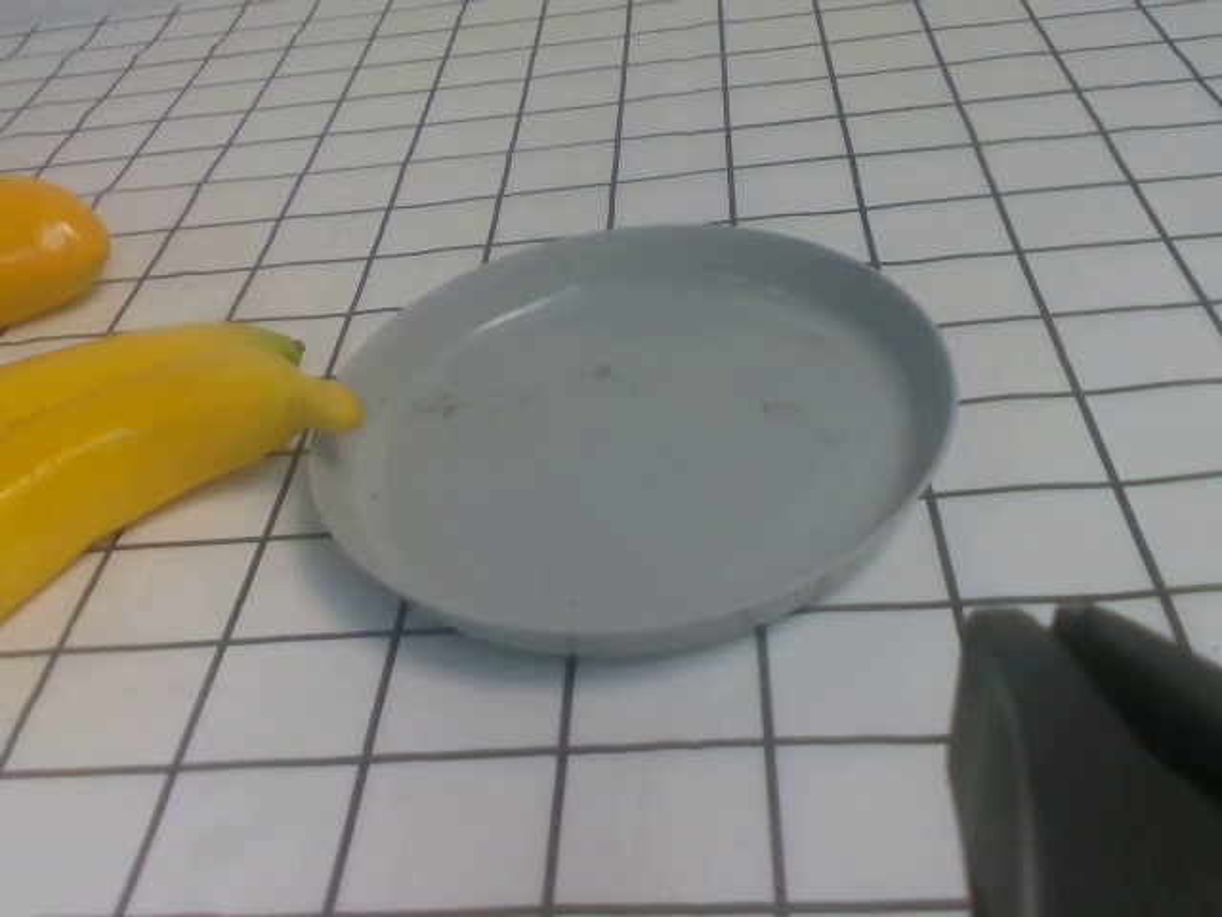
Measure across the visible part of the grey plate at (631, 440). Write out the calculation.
Actual size ≈ 18.6 cm
Edges: (315, 498), (954, 386)
Size in the image = sqrt((954 - 315)^2 + (498 - 386)^2) = 649 px
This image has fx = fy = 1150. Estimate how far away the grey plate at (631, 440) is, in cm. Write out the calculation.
Depth = focal length * actual size / size in the image = 1150 * 18.6 / 649 = 33.0 cm
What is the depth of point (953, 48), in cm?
53.7
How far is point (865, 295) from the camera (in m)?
0.371
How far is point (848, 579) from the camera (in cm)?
30.4
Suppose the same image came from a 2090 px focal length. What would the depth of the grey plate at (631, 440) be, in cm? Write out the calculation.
Depth = focal length * actual size / size in the image = 2090 * 18.6 / 649 = 59.9 cm
